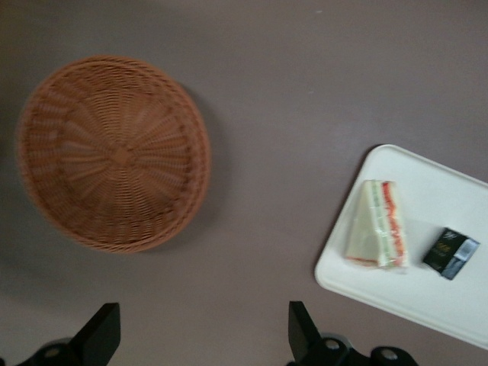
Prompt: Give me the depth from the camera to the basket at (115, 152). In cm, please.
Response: 47.5 cm.

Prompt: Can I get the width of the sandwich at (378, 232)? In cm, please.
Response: 8.2 cm.

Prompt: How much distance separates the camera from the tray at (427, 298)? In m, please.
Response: 0.515 m.

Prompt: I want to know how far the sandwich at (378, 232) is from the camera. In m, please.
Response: 0.429 m.

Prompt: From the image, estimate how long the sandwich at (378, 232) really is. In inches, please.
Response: 5.3 in.

